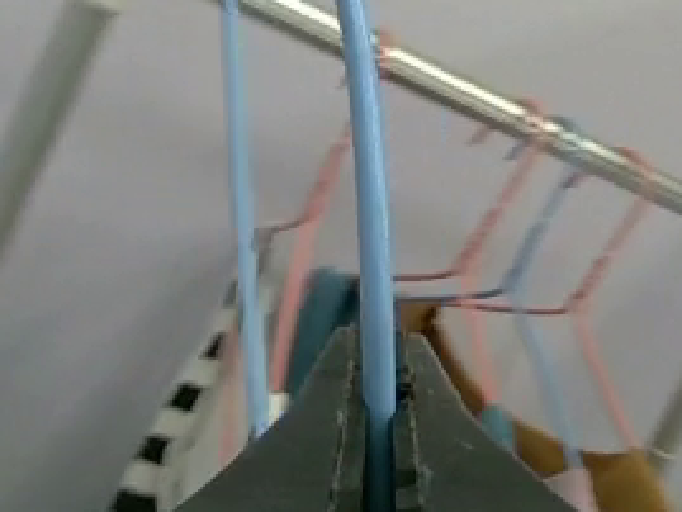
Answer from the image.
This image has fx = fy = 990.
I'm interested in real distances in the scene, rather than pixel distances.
Between the point at [49, 416] and the point at [490, 249], what's the distance?
36.5 centimetres
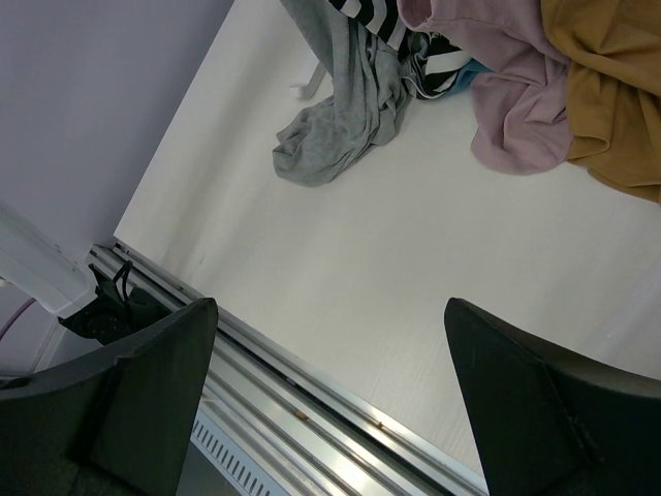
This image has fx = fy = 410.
Between the point at [115, 156] and the point at [33, 347], what's the distance?
40.8 centimetres
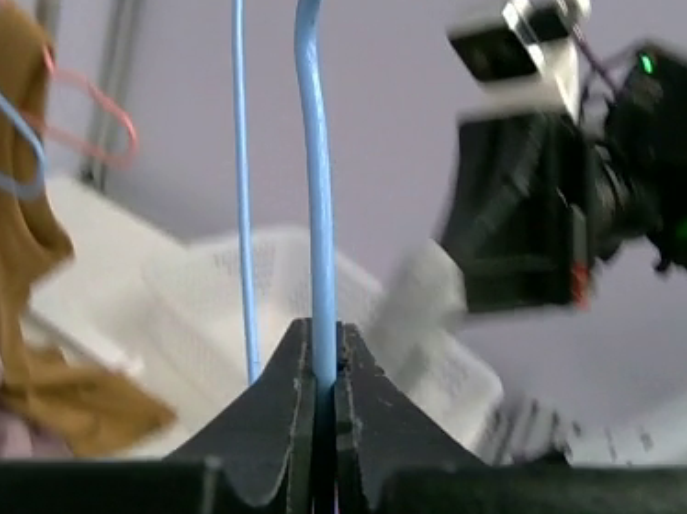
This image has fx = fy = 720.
Between the point at [469, 480] and the point at [94, 85], what's the distance?
111.0 centimetres
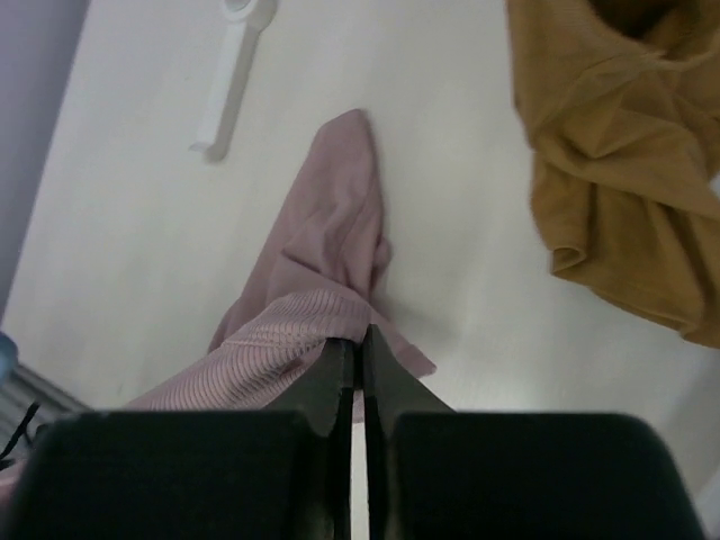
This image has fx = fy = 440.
Between the point at [431, 167] and the point at [546, 493], what's the distance?
37.9 centimetres
